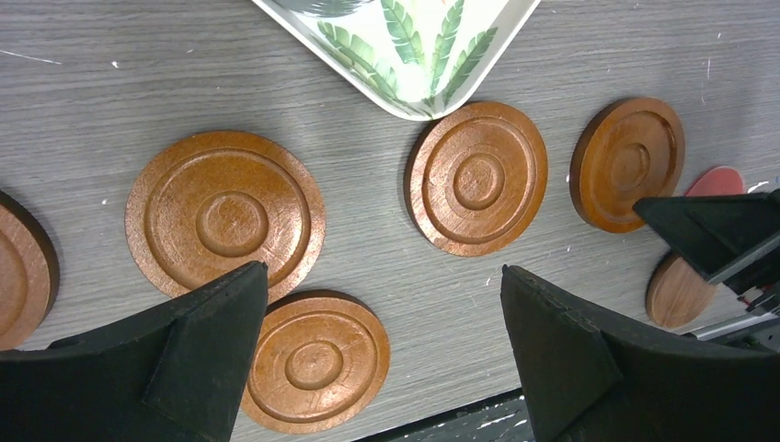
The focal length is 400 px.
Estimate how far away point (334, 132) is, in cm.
24.6
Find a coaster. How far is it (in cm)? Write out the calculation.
Location: (225, 206)
Endpoints: (127, 209), (324, 222)
Size in pixels = sqrt((324 - 127)**2 + (222 - 209)**2) = 197 px
Physical size ~ 10.7 cm
Depth = focal length * physical size / size in pixels = 400 * 10.7 / 197 = 21.7 cm
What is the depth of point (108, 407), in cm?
6.5
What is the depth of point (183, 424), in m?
0.09
